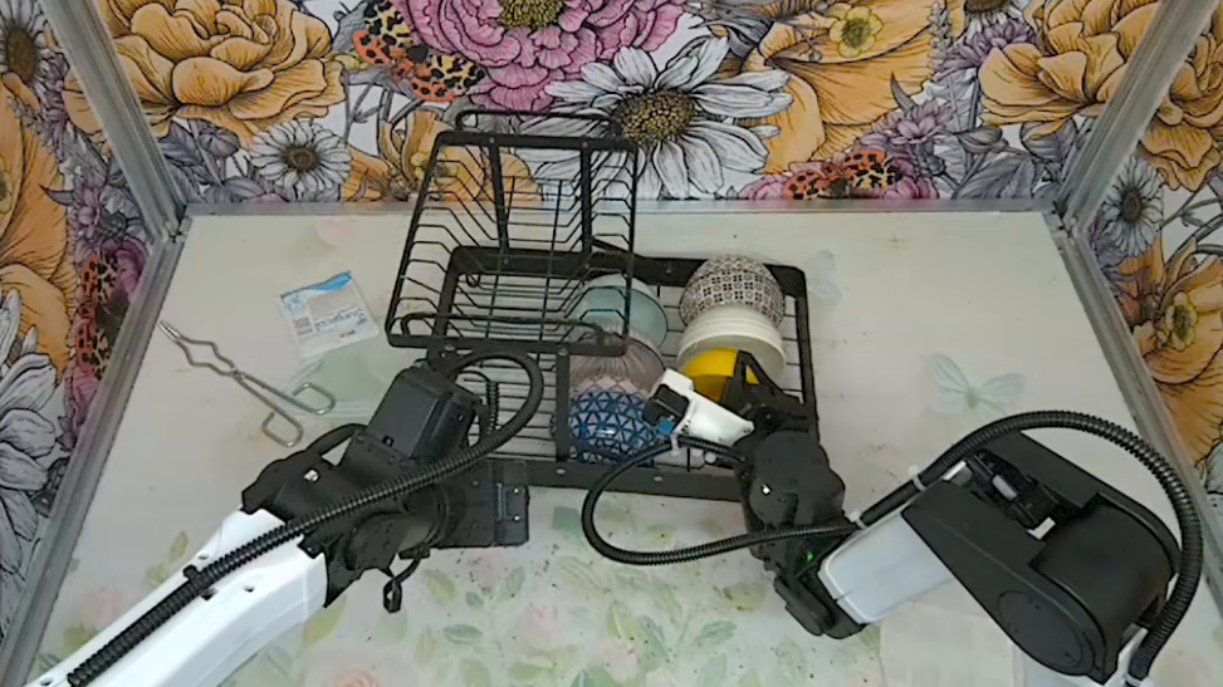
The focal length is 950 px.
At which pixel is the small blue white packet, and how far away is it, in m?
(324, 314), 1.120 m
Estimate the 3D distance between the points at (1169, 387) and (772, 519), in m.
0.627
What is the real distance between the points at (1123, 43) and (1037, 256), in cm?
27.2
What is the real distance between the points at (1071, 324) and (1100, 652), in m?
0.726
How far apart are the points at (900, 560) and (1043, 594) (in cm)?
14.3
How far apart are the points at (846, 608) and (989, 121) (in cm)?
71.3
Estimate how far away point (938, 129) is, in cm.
119.4
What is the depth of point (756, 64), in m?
1.114
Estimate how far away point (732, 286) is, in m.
1.101
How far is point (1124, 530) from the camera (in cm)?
53.8
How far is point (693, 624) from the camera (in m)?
0.893
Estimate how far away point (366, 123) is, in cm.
118.3
